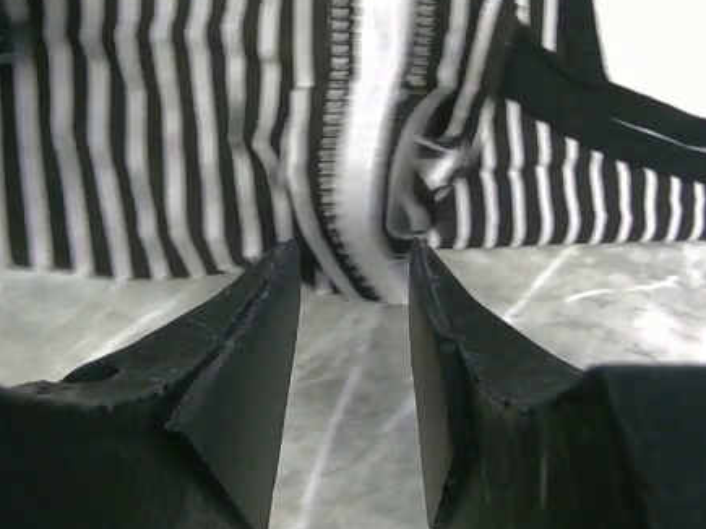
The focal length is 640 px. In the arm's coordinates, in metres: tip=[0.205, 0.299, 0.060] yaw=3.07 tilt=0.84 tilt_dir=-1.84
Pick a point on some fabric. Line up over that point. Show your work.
Fabric: at (346, 23)
Where the gripper would land: (326, 234)
Gap right in the picture ≈ 0.005 m
Gap up in the picture ≈ 0.061 m
Picture right, in the arm's axes = (cos(yaw), sin(yaw)) = (cos(3.07), sin(3.07)) = (-0.997, 0.072)
Picture up, in the arm's axes = (-sin(yaw), cos(yaw)) = (-0.072, -0.997)
Move = gap right * picture right + gap up * picture up = 0.005 * (-0.997, 0.072) + 0.061 * (-0.072, -0.997) = (-0.009, -0.060) m
Target = tip + move = (0.205, 0.299) + (-0.009, -0.060) = (0.196, 0.239) m
Distance to move = sqrt((-0.009)^2 + (-0.060)^2) = 0.061 m
Lined up already (within 0.02 m)? 0.061 >= 0.02, so no
